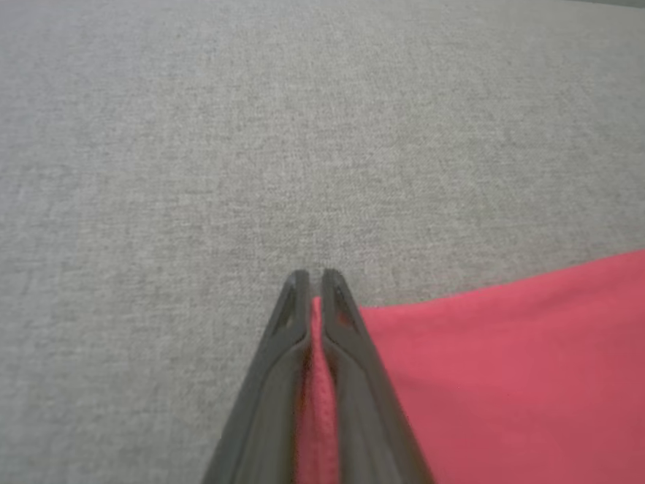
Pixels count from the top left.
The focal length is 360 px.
Along the viewing direction, how far away is the point at (380, 160)?
[A] 0.26 m
[B] 0.54 m
[C] 1.13 m
[D] 0.12 m
-> D
How far away from the viewer does the point at (548, 150) sit?
[A] 0.13 m
[B] 0.21 m
-> A
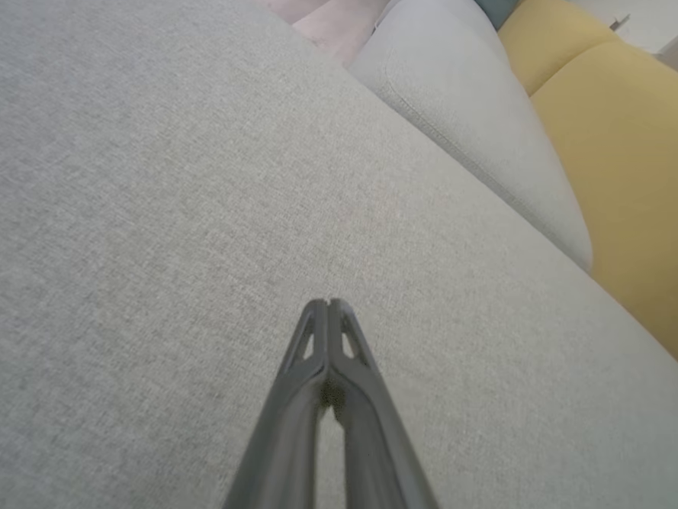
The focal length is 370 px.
Along the viewing direction, how far away is the point at (226, 305)?
[A] 0.23 m
[B] 0.07 m
[C] 0.15 m
[D] 0.10 m
-> C
How far away from the viewer does the point at (414, 91) sit?
[A] 2.63 m
[B] 0.59 m
[C] 1.25 m
-> B
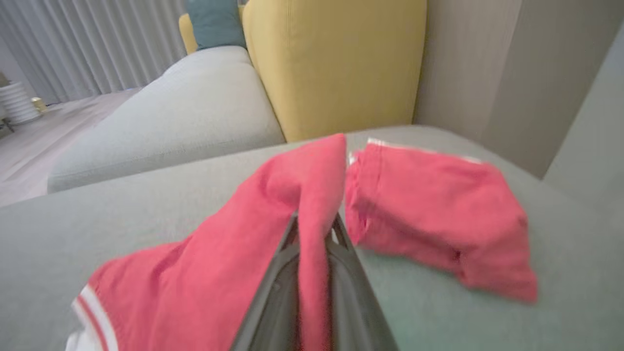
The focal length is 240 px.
Along the viewing direction, how far away is the point at (165, 15)?
[A] 11.19 m
[B] 5.53 m
[C] 2.73 m
-> C
How far away from the viewer does the point at (146, 135) sit?
[A] 0.57 m
[B] 0.27 m
-> A
